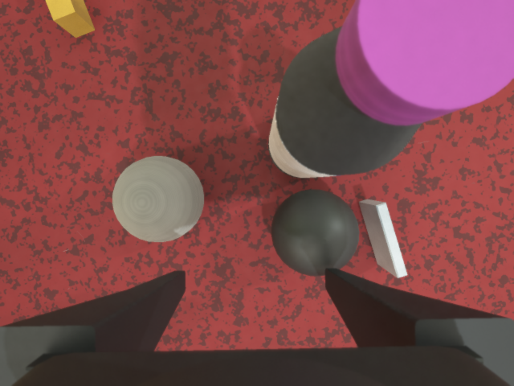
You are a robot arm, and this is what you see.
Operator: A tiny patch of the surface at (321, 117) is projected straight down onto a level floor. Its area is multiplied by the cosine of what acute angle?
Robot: about 69°
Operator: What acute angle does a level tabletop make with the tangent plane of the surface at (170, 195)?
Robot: about 34°
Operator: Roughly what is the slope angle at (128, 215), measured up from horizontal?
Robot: about 26°
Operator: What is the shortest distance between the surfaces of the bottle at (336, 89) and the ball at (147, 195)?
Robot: about 52 millimeters
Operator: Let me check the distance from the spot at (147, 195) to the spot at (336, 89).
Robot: about 120 millimeters
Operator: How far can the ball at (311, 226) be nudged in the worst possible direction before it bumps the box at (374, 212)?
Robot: about 15 millimeters
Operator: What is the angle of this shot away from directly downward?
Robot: about 3°
